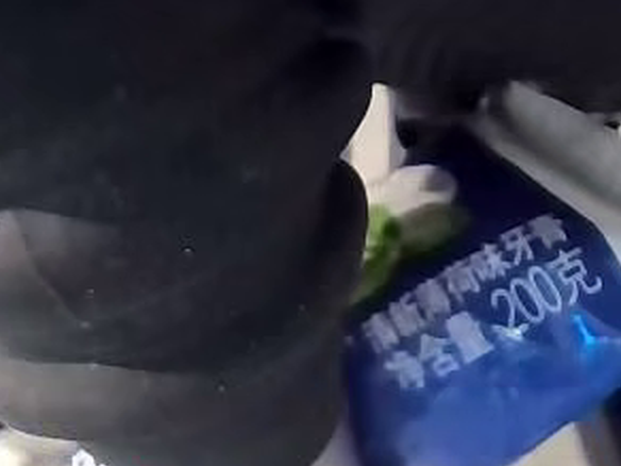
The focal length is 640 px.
- In the actual world, point (398, 322) is how far from point (517, 373)?
- 0.7 in
- In three-dimensional space, how far apart are point (573, 132) and point (502, 81)?
- 0.5 in
- Where along the depth axis is point (451, 169), counting from the camera?
- 3.7 in
- Measure point (475, 52) to point (479, 386), straight line.
- 1.7 in
- Tell me the distance from the viewpoint to point (479, 386).
- 3.2 in
- I want to know how far point (517, 373) is from the camera.
- 3.2 in
- At what distance from the camera does point (573, 132) appear?
- 3.5 in
